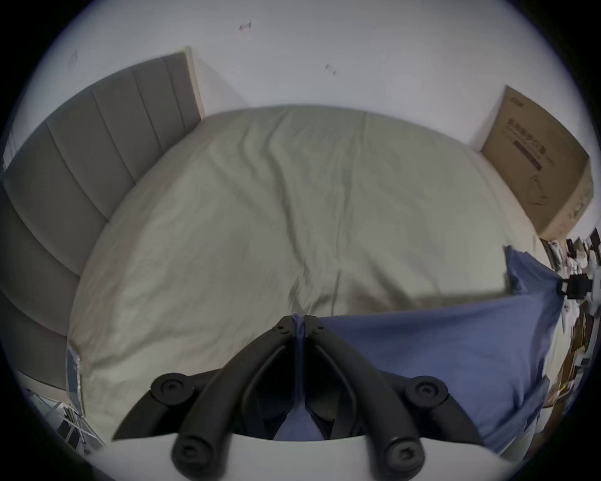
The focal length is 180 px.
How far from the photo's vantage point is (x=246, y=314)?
181mm

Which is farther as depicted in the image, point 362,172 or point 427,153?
point 427,153

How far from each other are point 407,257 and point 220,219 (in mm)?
278

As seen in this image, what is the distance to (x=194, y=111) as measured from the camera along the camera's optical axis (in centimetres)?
54.3

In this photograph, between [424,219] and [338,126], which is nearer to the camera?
[424,219]

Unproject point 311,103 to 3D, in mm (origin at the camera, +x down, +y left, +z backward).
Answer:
(-584, -47, -610)

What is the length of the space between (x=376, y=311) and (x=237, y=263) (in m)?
0.177

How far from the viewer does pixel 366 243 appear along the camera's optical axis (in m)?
0.230

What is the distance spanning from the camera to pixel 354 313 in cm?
18.0

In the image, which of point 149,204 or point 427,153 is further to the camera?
point 427,153

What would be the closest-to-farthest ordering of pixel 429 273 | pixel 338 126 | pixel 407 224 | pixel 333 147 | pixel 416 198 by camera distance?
pixel 429 273
pixel 407 224
pixel 416 198
pixel 333 147
pixel 338 126

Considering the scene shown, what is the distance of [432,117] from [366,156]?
635mm

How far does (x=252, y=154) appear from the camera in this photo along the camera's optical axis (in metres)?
0.356

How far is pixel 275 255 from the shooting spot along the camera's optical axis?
221mm

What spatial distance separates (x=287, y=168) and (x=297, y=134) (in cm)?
16.5

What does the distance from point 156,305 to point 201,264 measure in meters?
0.091

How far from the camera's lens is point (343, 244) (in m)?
0.229

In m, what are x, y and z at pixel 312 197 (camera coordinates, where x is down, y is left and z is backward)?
(-0.070, -0.019, -0.277)

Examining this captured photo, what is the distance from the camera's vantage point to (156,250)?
8.86 inches

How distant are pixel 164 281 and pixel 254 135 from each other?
0.416m

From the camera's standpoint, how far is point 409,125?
540 mm

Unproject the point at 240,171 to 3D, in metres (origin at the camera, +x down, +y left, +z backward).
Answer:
(-0.137, 0.118, -0.322)

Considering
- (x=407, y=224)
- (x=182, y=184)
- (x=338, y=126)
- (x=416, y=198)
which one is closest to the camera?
(x=407, y=224)
